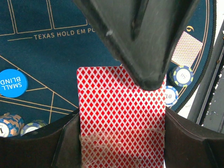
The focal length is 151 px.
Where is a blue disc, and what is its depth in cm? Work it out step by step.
Position in the image: (11, 82)
Opposite edges: (11, 69), (11, 97)
Apparent size = 97 − 69 = 28 px
Real size ≈ 5.0 cm
Depth = focal length × real size / apparent size = 151 × 5.0 / 28 = 27.0 cm
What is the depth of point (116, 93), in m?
0.106
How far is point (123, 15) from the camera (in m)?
0.067
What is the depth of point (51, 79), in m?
0.272
